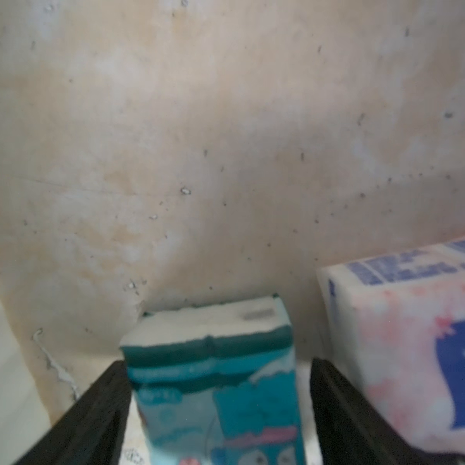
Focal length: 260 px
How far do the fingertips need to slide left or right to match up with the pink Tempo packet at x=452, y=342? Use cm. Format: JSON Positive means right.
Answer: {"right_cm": 6.6}
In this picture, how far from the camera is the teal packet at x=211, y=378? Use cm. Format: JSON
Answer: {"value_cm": 7.6}
